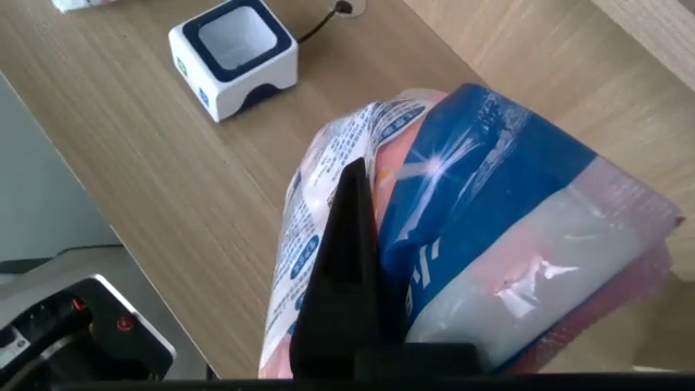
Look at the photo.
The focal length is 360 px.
Seen from the camera, the spot at (125,70) lies further off than the spot at (352,240) by about 0.310 m.
From the viewpoint of this photo, the spot at (63,49) is 0.394 m away.
In camera coordinates, the spot at (267,89) has a depth of 0.407 m.
The spot at (179,231) sits 0.354 m from the camera.
The estimated distance from the spot at (63,49) to the spot at (179,231) is 0.254 m.
The estimated depth of the spot at (642,146) from the camera is 0.386 m.
The photo places the spot at (580,206) at a depth of 0.062 m.
The real-world distance between the spot at (125,70) and the spot at (642,146) is approximately 0.584 m.
